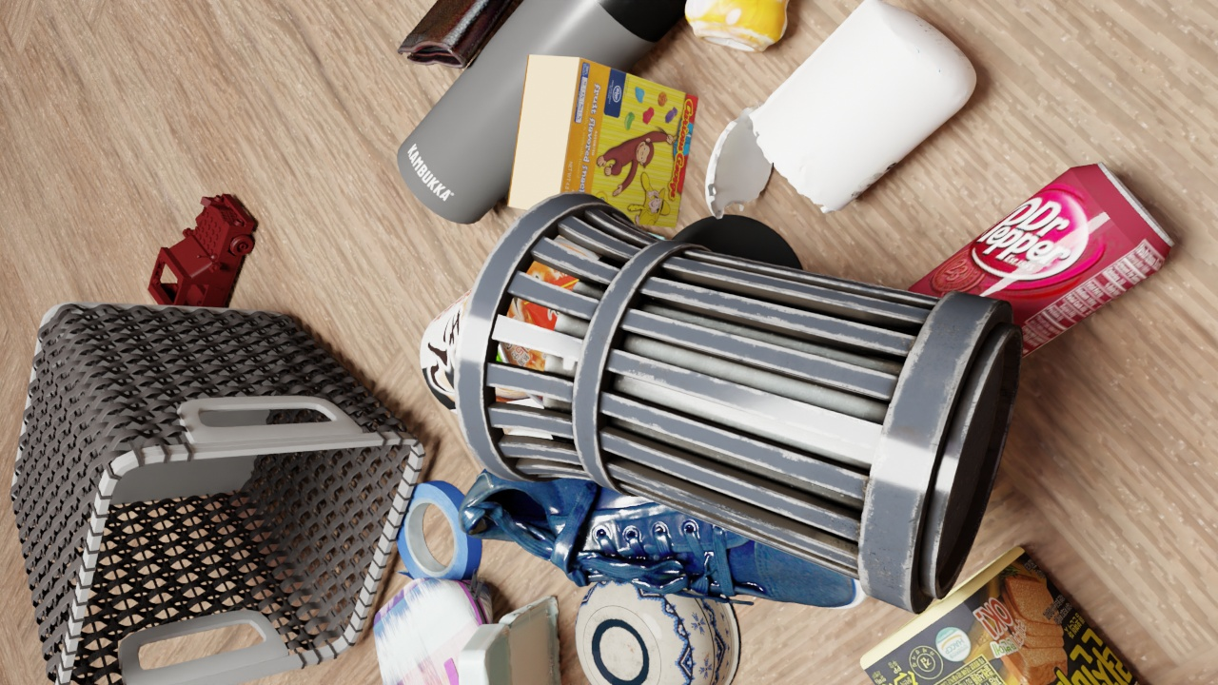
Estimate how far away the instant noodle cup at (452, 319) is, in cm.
62.5
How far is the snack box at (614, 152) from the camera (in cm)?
55.3
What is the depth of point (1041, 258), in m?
0.407
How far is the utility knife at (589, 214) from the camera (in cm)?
63.7
